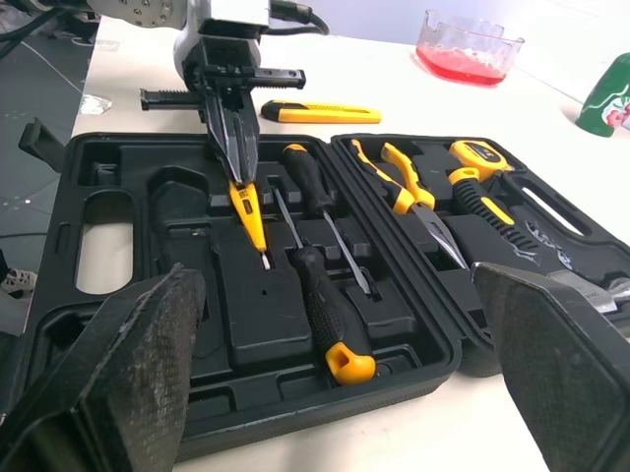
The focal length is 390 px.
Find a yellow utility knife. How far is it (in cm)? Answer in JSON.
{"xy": [283, 112], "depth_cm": 40.4}
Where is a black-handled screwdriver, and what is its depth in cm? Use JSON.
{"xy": [300, 164], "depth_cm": 29.3}
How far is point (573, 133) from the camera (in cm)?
56.4
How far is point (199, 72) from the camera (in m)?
0.26
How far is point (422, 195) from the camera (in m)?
0.29
